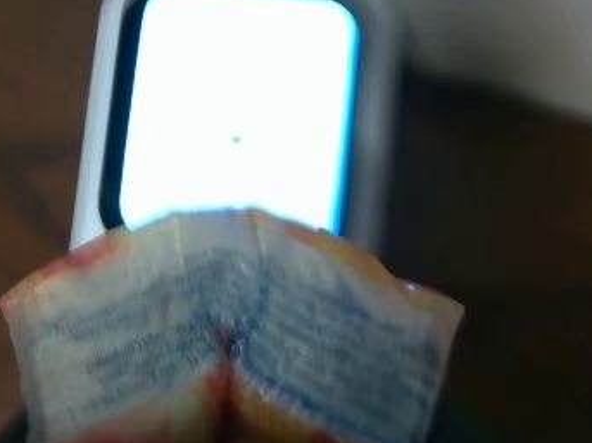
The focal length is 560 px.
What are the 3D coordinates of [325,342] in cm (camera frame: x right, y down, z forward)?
(0.3, 1.3, 6.5)

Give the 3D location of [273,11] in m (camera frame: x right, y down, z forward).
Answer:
(-0.006, -0.057, 0.149)

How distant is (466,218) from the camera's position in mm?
236

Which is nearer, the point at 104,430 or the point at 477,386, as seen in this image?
the point at 104,430

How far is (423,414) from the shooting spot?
0.066 meters

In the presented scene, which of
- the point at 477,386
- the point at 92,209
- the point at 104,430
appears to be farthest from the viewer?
the point at 477,386

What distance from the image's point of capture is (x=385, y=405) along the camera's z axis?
0.213 feet

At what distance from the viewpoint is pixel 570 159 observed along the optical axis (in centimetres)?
25.1

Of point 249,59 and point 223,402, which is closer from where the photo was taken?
point 223,402

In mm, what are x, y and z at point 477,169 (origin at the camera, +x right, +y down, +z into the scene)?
(75, -22, 244)

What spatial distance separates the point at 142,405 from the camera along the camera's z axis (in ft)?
0.202

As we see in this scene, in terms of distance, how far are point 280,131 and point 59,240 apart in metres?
0.113

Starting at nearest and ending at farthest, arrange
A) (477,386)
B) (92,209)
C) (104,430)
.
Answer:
(104,430)
(92,209)
(477,386)

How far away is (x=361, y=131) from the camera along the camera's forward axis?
0.490 feet

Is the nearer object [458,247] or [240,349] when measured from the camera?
[240,349]

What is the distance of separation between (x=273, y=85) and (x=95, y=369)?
4.03 inches

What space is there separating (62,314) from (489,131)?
0.223 m

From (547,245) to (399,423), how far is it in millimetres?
193

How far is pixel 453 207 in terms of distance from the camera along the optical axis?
0.236m

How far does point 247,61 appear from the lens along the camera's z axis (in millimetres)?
147

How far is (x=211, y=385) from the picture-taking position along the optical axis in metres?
0.063
